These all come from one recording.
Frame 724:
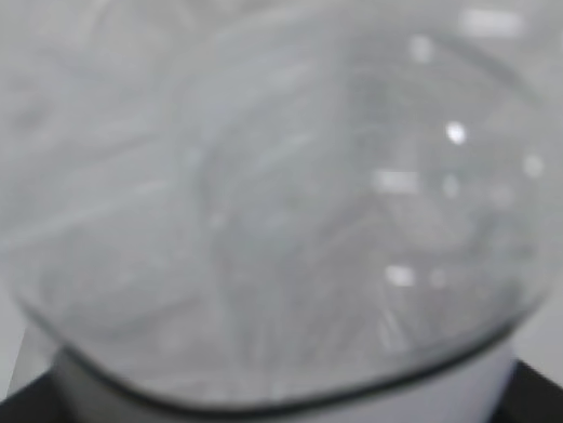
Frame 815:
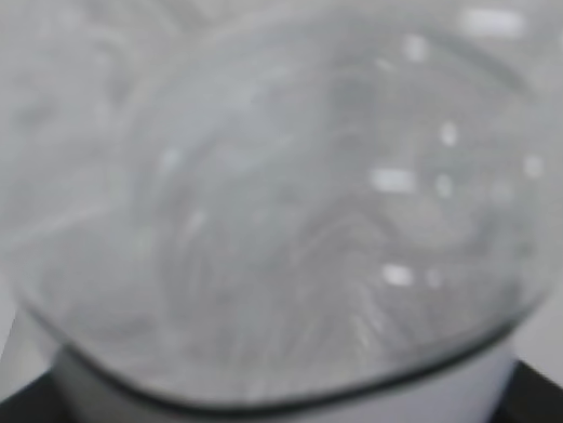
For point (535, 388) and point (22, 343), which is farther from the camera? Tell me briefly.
Point (22, 343) is the more distant one.

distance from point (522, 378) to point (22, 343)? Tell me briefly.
Just about 40.3 cm.

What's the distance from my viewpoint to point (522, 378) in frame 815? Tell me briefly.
Roughly 8.4 cm from the viewpoint.

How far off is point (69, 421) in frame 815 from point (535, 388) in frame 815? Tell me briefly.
That's roughly 6.7 cm.

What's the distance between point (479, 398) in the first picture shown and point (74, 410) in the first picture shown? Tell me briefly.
I'd say 5.9 cm.

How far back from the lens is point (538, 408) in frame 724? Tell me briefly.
Roughly 7.5 cm.

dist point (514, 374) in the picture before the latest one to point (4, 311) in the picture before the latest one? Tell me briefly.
Looks like 37.4 cm.

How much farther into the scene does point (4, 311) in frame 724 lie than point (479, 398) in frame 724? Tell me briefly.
Looks like 29.6 cm.

